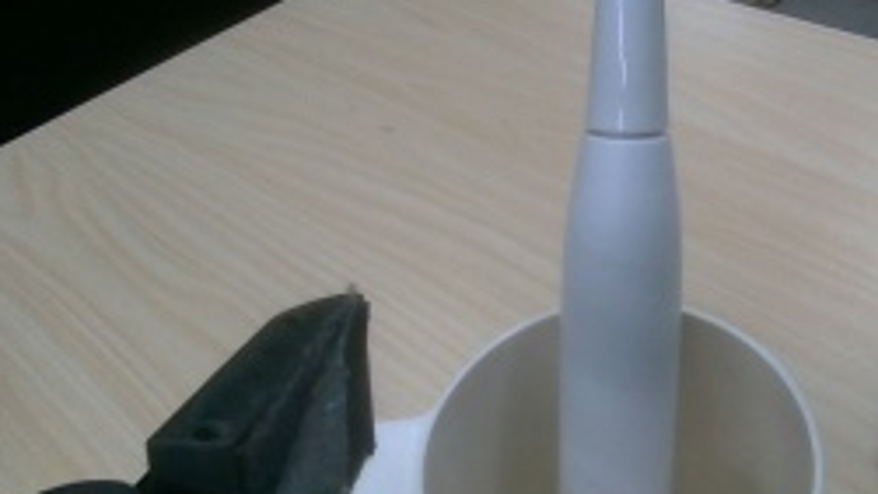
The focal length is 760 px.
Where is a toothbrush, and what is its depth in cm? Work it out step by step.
Position in the image: (624, 261)
Edges: (565, 254), (680, 256)
Apparent size = √((680 - 565)² + (256 - 254)²) = 115 px
Actual size ≈ 2.2 cm
Depth = focal length × actual size / apparent size = 760 × 2.2 / 115 = 14.5 cm
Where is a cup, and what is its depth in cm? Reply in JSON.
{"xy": [459, 481], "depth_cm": 16.0}
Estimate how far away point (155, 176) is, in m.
0.388
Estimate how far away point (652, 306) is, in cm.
14.2
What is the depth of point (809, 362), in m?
0.268
